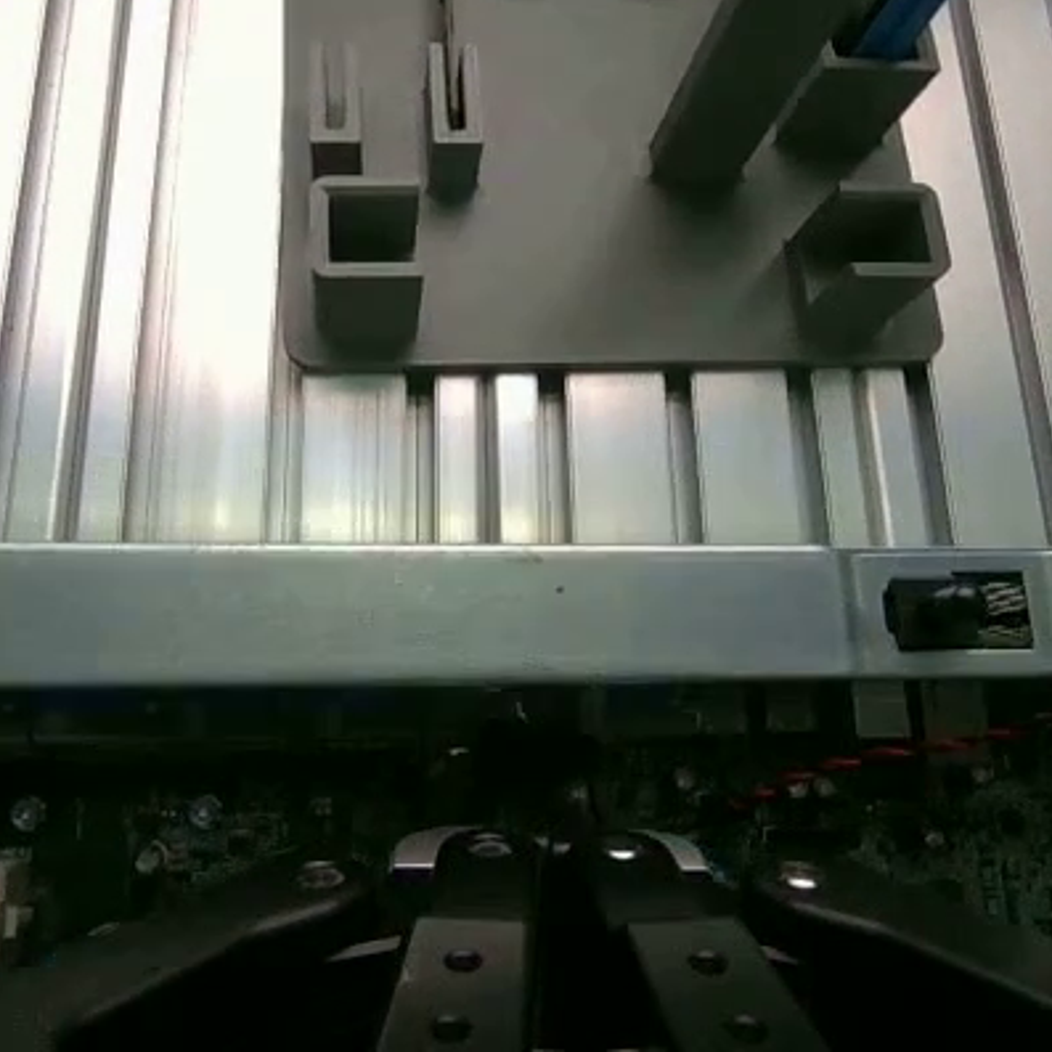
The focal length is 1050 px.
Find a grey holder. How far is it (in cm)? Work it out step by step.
Location: (865, 255)
Edge pixels: (800, 322), (931, 191)
Apparent span = sqrt((931 - 800)^2 + (322 - 191)^2) = 185 px
Real span: about 5.3 cm
Distance = focal length * real span / apparent span = 1050 * 5.3 / 185 = 30.1 cm
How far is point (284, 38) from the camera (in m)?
0.348
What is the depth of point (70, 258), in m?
0.319
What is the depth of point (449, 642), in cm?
12.5
